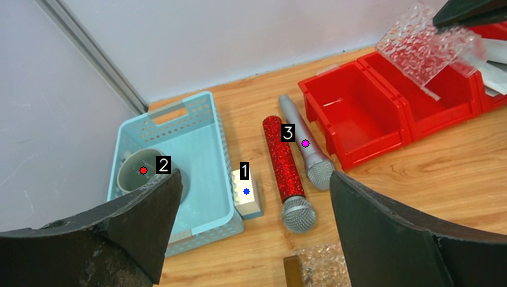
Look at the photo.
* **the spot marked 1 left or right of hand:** left
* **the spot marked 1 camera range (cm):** 40.0
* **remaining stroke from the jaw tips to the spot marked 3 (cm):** 20.9
